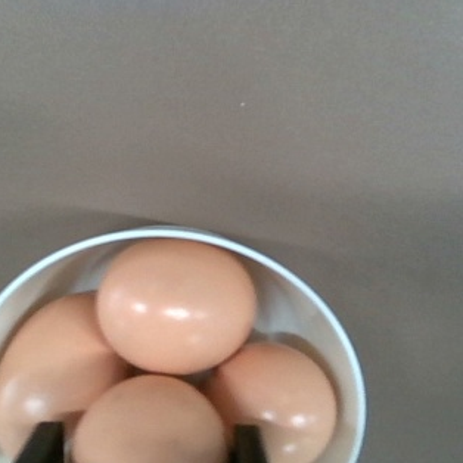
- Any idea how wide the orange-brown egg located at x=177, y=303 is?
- 4.5 centimeters.
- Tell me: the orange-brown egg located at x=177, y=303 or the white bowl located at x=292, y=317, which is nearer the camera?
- The orange-brown egg.
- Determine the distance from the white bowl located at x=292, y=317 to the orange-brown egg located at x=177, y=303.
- 4.6 centimeters.
